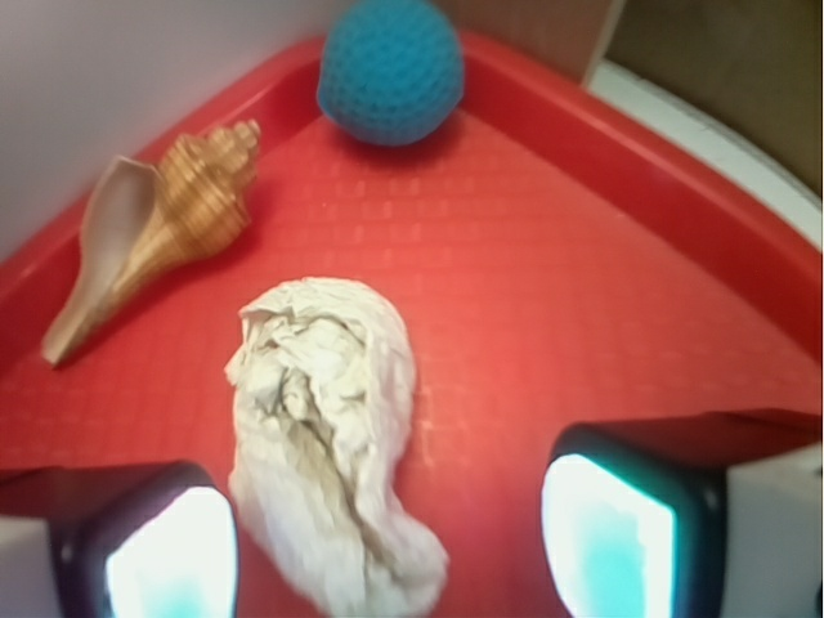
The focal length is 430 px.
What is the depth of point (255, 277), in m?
0.122
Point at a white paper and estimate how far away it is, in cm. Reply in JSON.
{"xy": [322, 370], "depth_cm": 8.1}
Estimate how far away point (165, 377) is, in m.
0.113
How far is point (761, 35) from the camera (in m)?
0.115
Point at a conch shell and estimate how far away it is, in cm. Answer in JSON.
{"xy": [161, 218], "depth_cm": 10.5}
